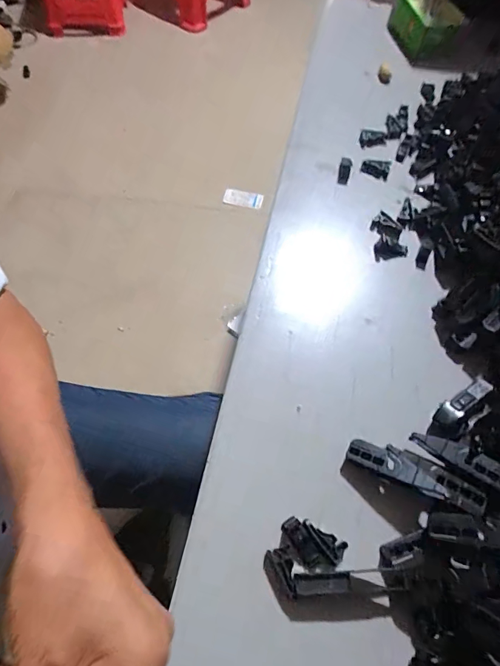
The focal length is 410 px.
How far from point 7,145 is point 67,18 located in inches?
22.86

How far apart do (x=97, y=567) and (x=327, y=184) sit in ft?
1.295

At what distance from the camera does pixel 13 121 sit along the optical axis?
1512 mm

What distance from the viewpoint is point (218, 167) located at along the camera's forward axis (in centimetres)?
156.1

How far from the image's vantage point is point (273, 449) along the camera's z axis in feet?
1.224

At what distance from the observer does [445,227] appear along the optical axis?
15.09 inches

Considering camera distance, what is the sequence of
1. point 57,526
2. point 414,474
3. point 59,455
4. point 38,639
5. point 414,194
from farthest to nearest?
point 414,194 → point 414,474 → point 59,455 → point 57,526 → point 38,639

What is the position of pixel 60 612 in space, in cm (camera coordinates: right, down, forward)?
(-8.4, 12.4, 18.0)

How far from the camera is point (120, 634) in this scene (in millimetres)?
182

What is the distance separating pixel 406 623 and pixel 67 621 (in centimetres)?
18.7

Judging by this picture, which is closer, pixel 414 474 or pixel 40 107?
pixel 414 474

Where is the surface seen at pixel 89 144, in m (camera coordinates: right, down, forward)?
(-0.622, -0.733, 1.572)

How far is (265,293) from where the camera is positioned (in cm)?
37.1

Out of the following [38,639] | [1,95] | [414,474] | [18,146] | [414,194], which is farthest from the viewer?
[18,146]

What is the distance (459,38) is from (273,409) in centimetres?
58.3

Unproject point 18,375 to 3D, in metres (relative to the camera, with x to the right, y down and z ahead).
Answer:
(-0.151, 0.028, 0.264)

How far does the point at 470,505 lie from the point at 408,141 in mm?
380

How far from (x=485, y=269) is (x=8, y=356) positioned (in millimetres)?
371

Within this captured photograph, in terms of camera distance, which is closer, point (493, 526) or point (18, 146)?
point (493, 526)

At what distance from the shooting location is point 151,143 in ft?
5.130

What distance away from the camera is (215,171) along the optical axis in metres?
1.574

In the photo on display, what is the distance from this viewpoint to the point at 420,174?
436 millimetres

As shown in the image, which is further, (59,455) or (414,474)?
(414,474)
